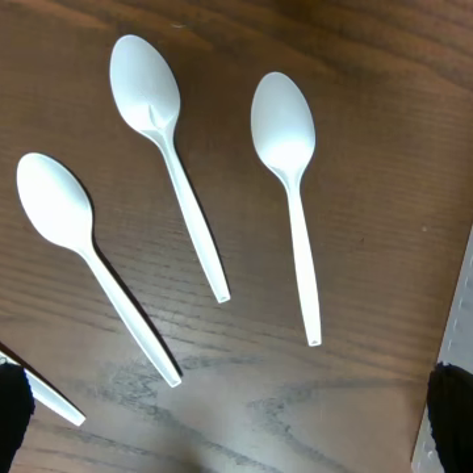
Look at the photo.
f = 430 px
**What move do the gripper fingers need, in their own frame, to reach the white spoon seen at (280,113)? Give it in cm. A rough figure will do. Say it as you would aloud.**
three centimetres right, three centimetres up, nineteen centimetres forward

